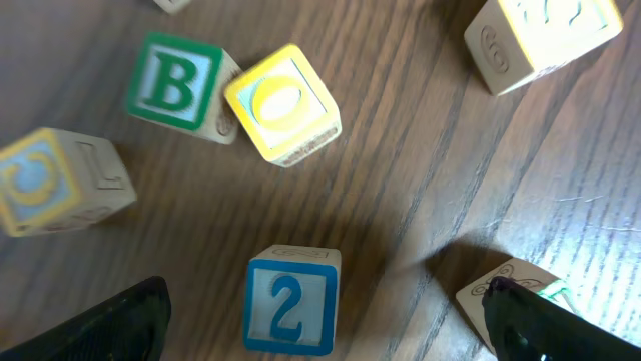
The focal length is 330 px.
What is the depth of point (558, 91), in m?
0.129
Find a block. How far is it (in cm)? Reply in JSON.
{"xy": [292, 272], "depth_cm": 10.4}
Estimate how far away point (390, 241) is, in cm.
13.2
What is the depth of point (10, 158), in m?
0.113
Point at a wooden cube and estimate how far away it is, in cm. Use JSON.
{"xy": [528, 35], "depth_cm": 10.1}
